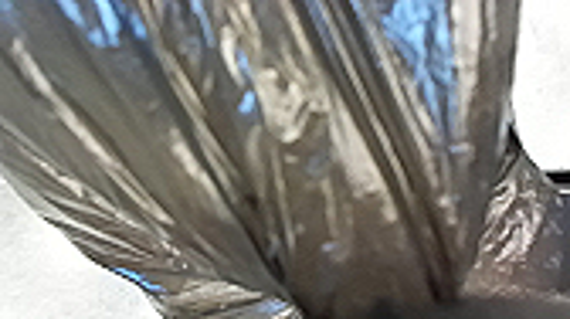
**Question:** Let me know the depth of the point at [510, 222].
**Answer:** around 5.0 in

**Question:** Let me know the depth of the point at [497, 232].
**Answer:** around 4.9 in

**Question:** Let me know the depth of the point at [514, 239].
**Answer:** around 5.0 in

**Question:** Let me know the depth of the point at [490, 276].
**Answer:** around 4.8 in

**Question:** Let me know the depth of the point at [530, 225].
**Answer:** around 5.0 in

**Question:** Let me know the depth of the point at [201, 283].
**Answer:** around 6.8 in

